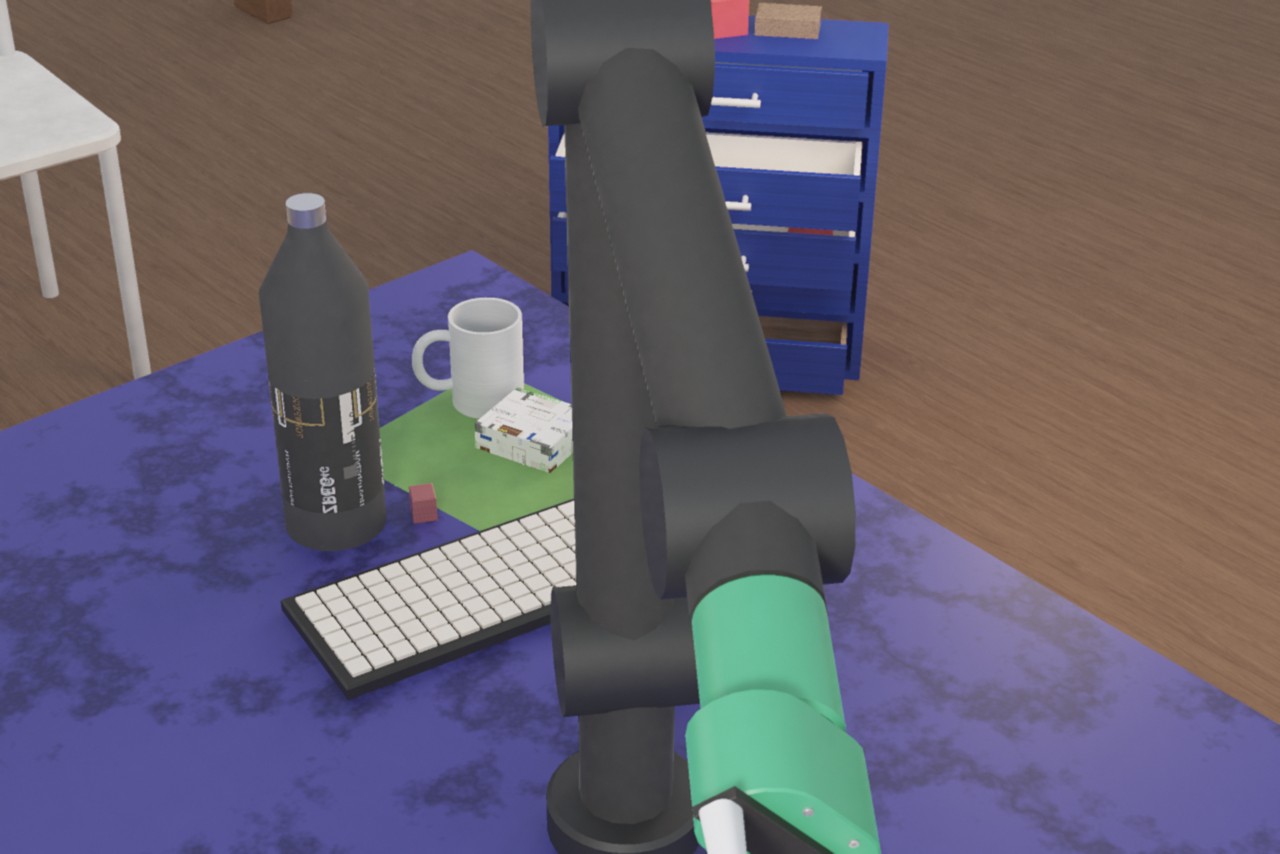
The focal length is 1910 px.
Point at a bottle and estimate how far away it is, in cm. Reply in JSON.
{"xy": [322, 385], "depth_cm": 154.6}
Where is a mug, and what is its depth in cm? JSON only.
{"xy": [478, 354], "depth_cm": 177.3}
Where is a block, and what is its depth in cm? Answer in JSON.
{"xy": [423, 503], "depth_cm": 166.0}
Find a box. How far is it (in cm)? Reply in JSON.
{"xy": [527, 430], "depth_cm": 174.4}
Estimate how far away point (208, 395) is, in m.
1.844
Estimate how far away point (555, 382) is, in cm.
186.9
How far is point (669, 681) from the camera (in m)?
1.242
